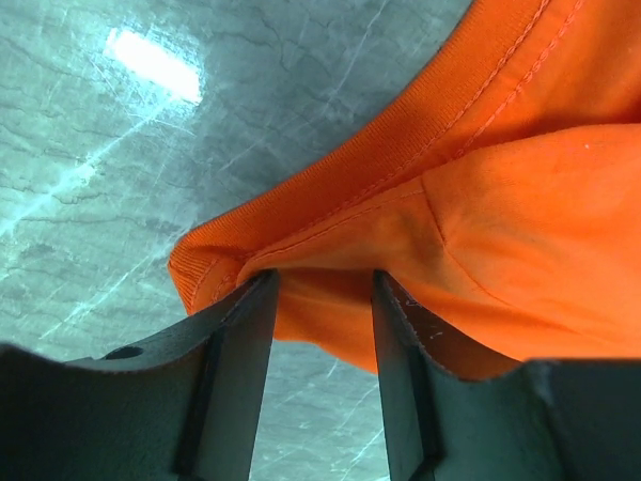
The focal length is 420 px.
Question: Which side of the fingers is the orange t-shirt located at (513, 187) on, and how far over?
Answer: right: 6 cm

